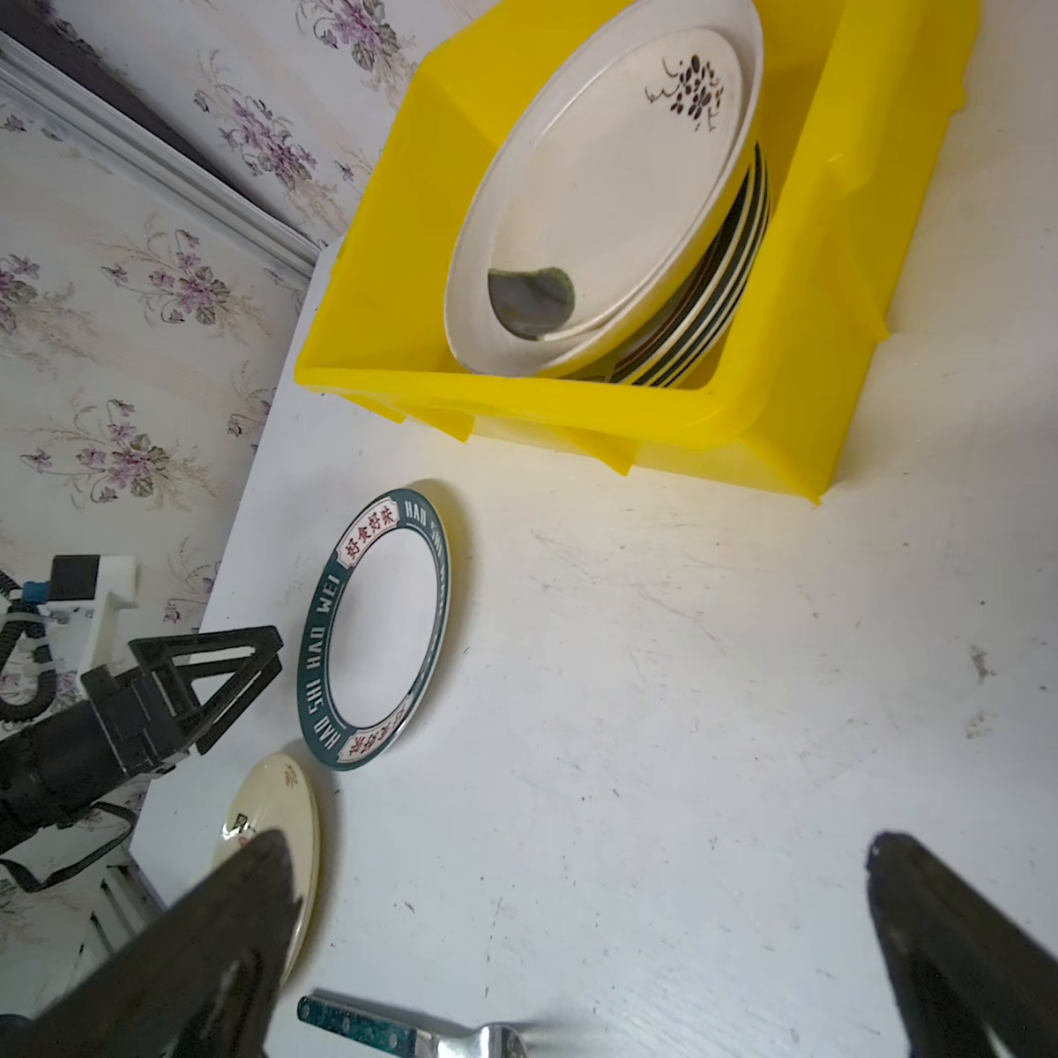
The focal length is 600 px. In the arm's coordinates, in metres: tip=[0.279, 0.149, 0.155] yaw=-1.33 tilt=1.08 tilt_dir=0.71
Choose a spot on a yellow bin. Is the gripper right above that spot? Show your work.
Yellow bin: pixel (860, 60)
Where the gripper would land: (860, 839)
Offset right in the picture ≈ 0.068 m
Offset up in the picture ≈ 0.188 m
Picture right, in the arm's axes = (cos(yaw), sin(yaw)) = (cos(-1.33), sin(-1.33)) = (0.238, -0.971)
Picture up, in the arm's axes = (-sin(yaw), cos(yaw)) = (0.971, 0.238)
Move = offset right × picture right + offset up × picture up = 0.068 × (0.238, -0.971) + 0.188 × (0.971, 0.238) = (0.199, -0.021) m
Target = tip + move = (0.279, 0.149) + (0.199, -0.021) = (0.478, 0.128) m
Distance to move = √(0.199² + (-0.021)²) = 0.200 m
Lined up (within 0.02 m)? 0.200 ≥ 0.02, so no
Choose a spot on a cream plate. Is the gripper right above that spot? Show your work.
Cream plate: pixel (273, 802)
Where the gripper would land: (860, 839)
Offset right in the picture ≈ -0.415 m
Offset up in the picture ≈ 0.018 m
Picture right, in the arm's axes = (cos(yaw), sin(yaw)) = (cos(-1.33), sin(-1.33)) = (0.238, -0.971)
Picture up, in the arm's axes = (-sin(yaw), cos(yaw)) = (0.971, 0.238)
Move = offset right × picture right + offset up × picture up = -0.415 × (0.238, -0.971) + 0.018 × (0.971, 0.238) = (-0.081, 0.407) m
Target = tip + move = (0.279, 0.149) + (-0.081, 0.407) = (0.198, 0.556) m
Distance to move = √((-0.081)² + 0.407²) = 0.415 m
Lined up (within 0.02 m)? 0.415 ≥ 0.02, so no
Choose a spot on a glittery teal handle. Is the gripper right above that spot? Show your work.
Glittery teal handle: pixel (349, 1023)
Where the gripper would land: (860, 839)
Offset right in the picture ≈ -0.279 m
Offset up in the picture ≈ -0.086 m
Picture right, in the arm's axes = (cos(yaw), sin(yaw)) = (cos(-1.33), sin(-1.33)) = (0.238, -0.971)
Picture up, in the arm's axes = (-sin(yaw), cos(yaw)) = (0.971, 0.238)
Move = offset right × picture right + offset up × picture up = -0.279 × (0.238, -0.971) + (-0.086) × (0.971, 0.238) = (-0.150, 0.250) m
Target = tip + move = (0.279, 0.149) + (-0.150, 0.250) = (0.129, 0.399) m
Distance to move = √((-0.150)² + 0.250²) = 0.292 m
Lined up (within 0.02 m)? 0.292 ≥ 0.02, so no
